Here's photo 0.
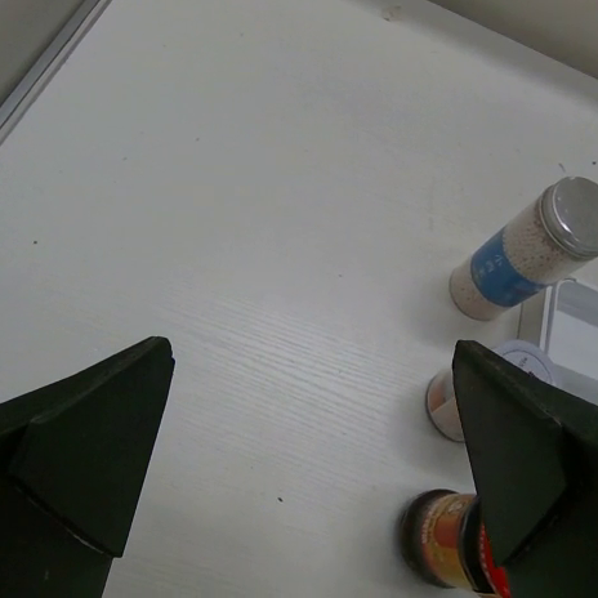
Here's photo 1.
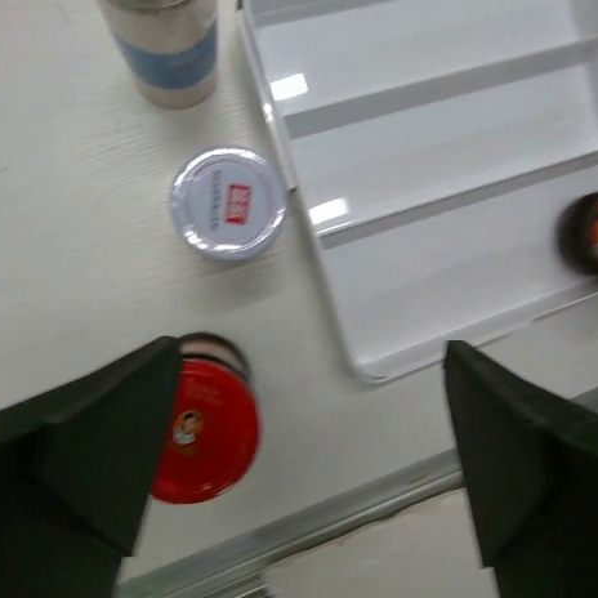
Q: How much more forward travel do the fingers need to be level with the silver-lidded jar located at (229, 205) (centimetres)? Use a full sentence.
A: Along the gripper's pointing direction, the silver-lidded jar located at (229, 205) lies ahead of the fingertips by 12.1cm.
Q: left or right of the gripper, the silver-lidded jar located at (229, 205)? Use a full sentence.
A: Relative to the end effector, the silver-lidded jar located at (229, 205) falls on the left.
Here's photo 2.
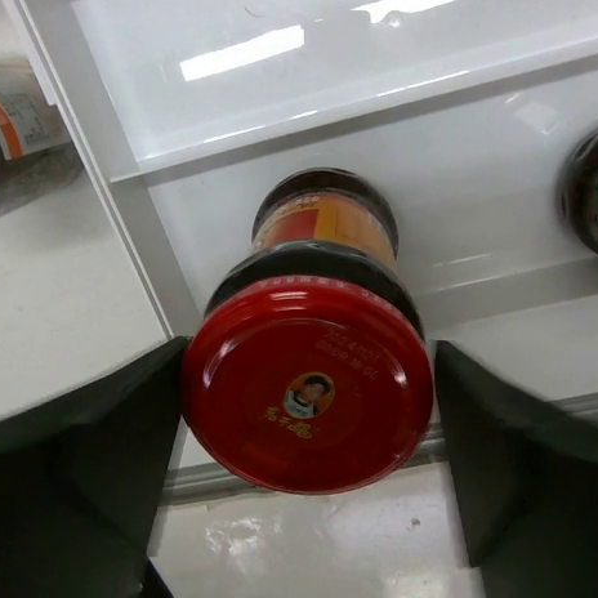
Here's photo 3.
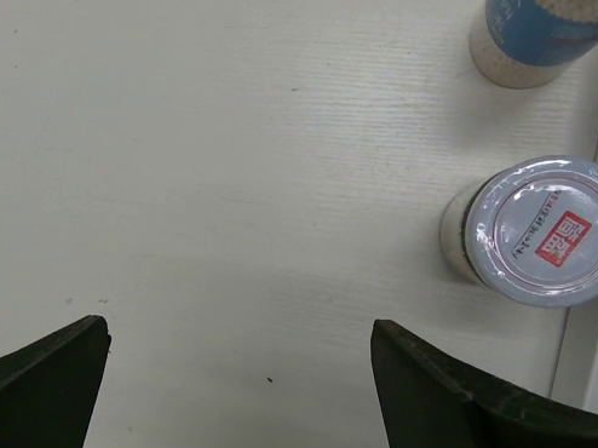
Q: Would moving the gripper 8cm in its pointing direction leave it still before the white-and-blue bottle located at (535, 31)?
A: yes
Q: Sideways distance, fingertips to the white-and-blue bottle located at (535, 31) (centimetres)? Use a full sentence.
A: To be in line with the white-and-blue bottle located at (535, 31), the fingertips should slide 12.5cm to the right.
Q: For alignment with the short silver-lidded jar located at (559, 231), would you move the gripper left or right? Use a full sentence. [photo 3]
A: Measured against the claw, the short silver-lidded jar located at (559, 231) lies right.
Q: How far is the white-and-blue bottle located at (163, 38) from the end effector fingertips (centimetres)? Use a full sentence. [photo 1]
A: Measured at the fingertips, my distance to the white-and-blue bottle located at (163, 38) is 18.5cm.
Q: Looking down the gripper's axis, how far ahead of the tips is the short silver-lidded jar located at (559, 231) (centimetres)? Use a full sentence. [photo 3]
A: Measured along the approach axis, the fingertips are short of the short silver-lidded jar located at (559, 231) by 5.1cm.
